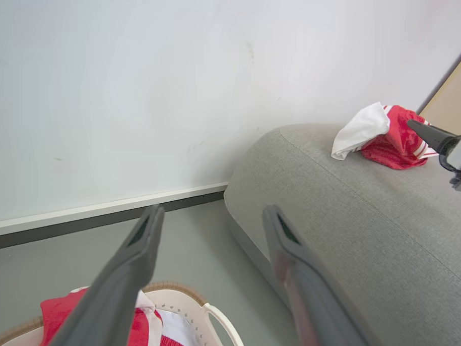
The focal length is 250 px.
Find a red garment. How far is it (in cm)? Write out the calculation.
Pixel: (395, 149)
Edge pixels: (389, 167), (411, 110)
Span in pixels = √((411 - 389)² + (167 - 110)²) = 61 px
Actual span ≈ 9.7 cm
Distance = focal length × actual span / span in pixels = 250 × 9.7 / 61 = 39.8 cm
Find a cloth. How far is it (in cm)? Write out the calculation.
Pixel: (378, 134)
Edge pixels: (382, 163), (392, 106)
Span in pixels = √((392 - 382)² + (163 - 106)²) = 58 px
Actual span ≈ 9.8 cm
Distance = focal length × actual span / span in pixels = 250 × 9.8 / 58 = 42.2 cm
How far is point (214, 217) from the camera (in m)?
0.741
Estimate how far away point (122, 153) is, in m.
0.499
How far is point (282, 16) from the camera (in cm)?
48.6
